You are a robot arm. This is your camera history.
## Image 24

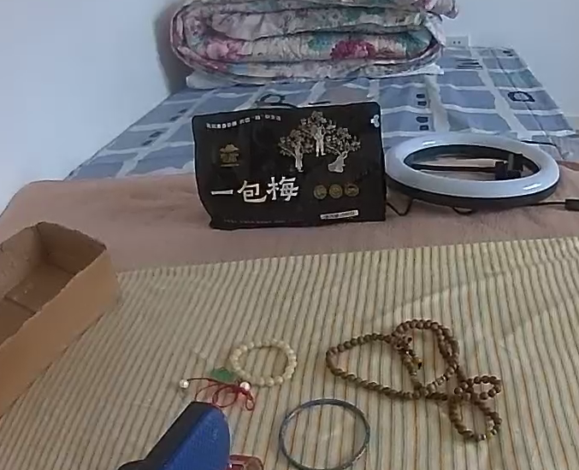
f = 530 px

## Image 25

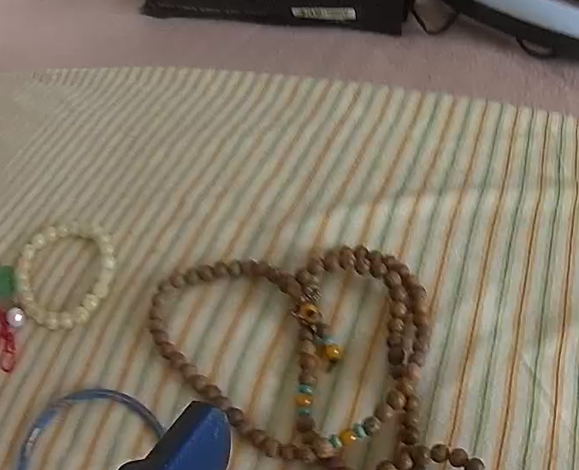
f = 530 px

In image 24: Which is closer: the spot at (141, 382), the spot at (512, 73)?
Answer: spot at (141, 382)
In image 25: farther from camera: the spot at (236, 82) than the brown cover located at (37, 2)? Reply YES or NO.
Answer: NO
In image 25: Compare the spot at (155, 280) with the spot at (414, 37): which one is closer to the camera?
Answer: spot at (155, 280)
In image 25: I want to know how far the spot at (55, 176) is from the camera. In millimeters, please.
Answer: 288
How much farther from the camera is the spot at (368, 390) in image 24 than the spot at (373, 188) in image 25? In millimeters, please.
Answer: 161
